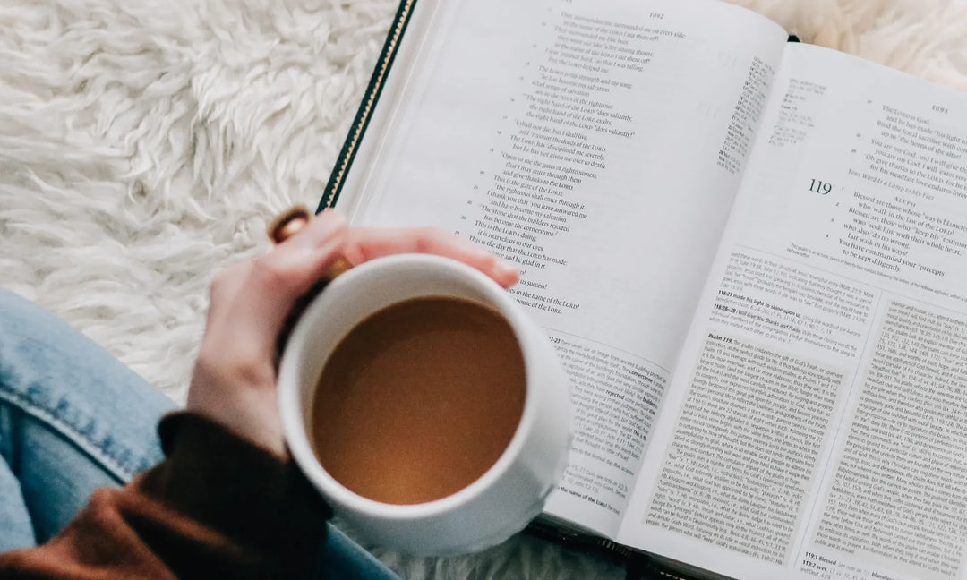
| estimated depth of the white ceramic mug near (487, 492) | 36.3 cm |
| object width the white ceramic mug near (487, 492) | 8.6 cm |
